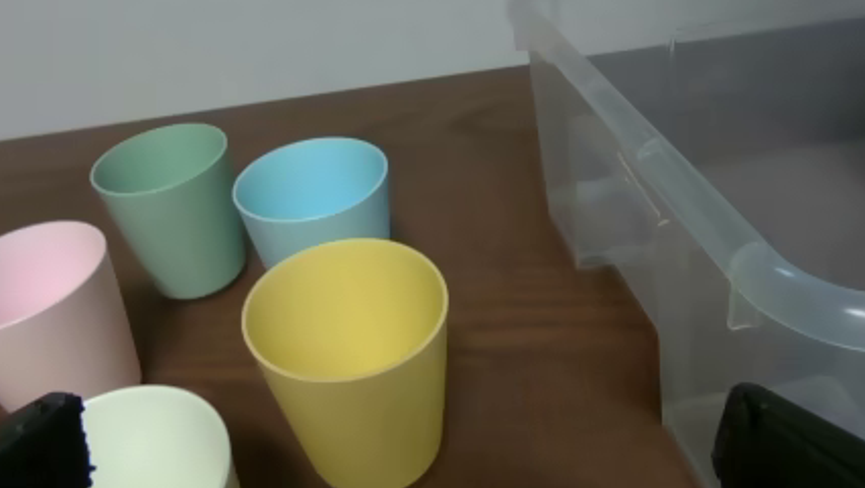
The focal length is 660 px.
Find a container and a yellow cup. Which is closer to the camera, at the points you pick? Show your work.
Container: at (823, 289), depth ≈ 14.8 cm
Yellow cup: at (346, 310), depth ≈ 28.5 cm
Compare the depths: 14.8 < 28.5
Answer: container
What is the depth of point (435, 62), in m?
0.59
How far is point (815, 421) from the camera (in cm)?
7.3
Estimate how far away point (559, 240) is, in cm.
38.7
